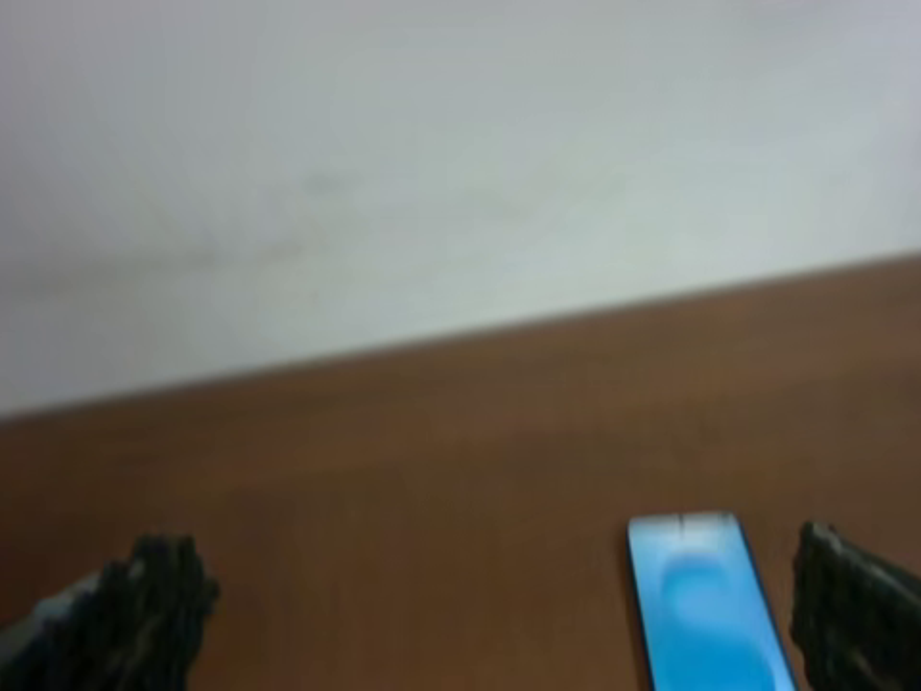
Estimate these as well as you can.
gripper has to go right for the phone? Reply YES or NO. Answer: YES
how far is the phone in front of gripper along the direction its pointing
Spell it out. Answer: One hundred seventy-nine millimetres
